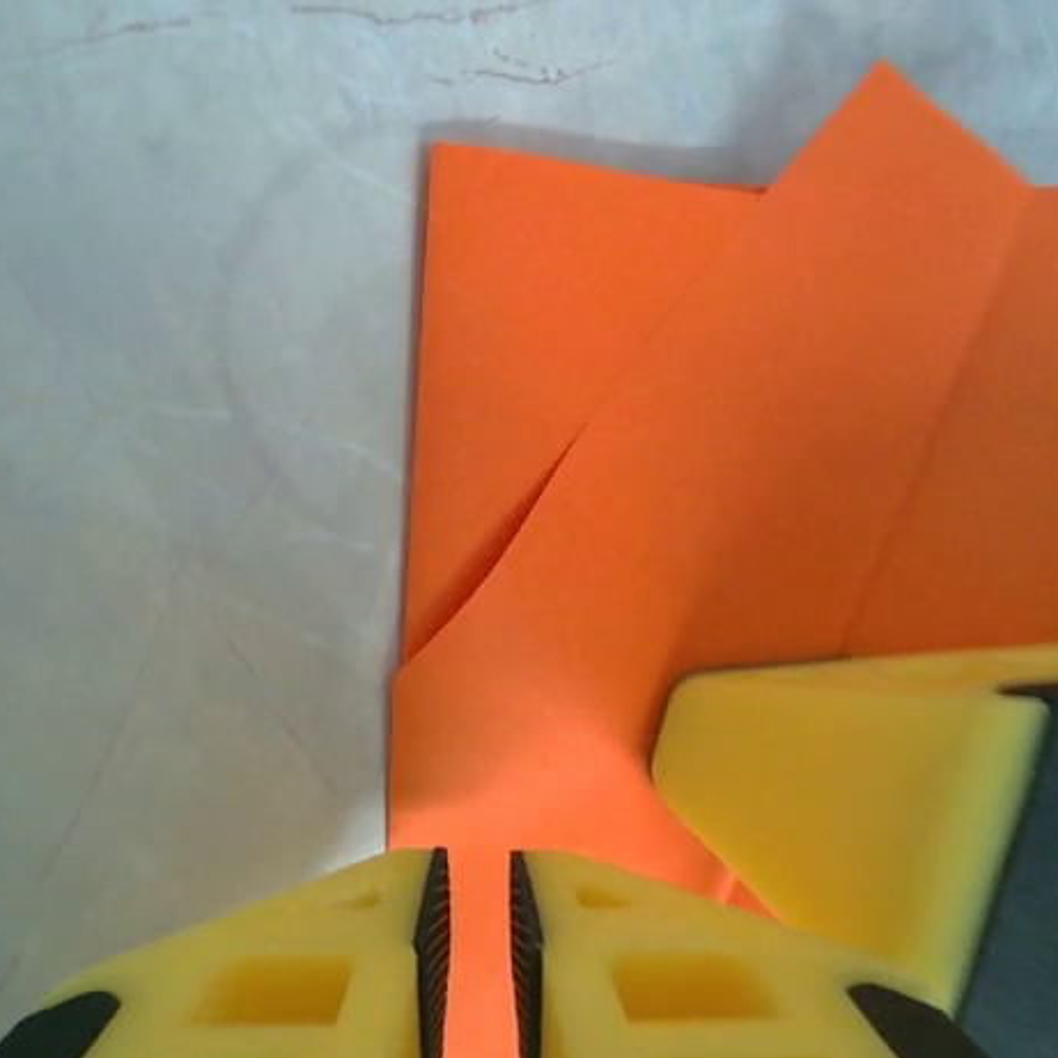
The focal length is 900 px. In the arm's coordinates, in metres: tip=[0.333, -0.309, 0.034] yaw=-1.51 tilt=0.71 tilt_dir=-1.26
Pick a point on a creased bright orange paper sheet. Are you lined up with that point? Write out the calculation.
Creased bright orange paper sheet: at (717, 430)
Where the gripper would land if it went straight down: (412, 844)
Offset right in the picture ≈ 0.039 m
Offset up in the picture ≈ 0.044 m
Picture right, in the arm's axes = (cos(yaw), sin(yaw)) = (cos(-1.51), sin(-1.51)) = (0.061, -0.998)
Picture up, in the arm's axes = (-sin(yaw), cos(yaw)) = (0.998, 0.061)
Move = offset right × picture right + offset up × picture up = 0.039 × (0.061, -0.998) + 0.044 × (0.998, 0.061) = (0.046, -0.036) m
Target = tip + move = (0.333, -0.309) + (0.046, -0.036) = (0.379, -0.345) m
Distance to move = √(0.046² + (-0.036)²) = 0.058 m
Lined up (within 0.02 m)? 0.058 ≥ 0.02, so no
